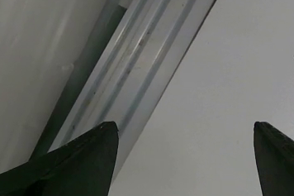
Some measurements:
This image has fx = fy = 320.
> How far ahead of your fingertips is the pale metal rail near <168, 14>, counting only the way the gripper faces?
Something like 257 millimeters.
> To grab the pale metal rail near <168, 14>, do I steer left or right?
It's left for the pale metal rail near <168, 14>.
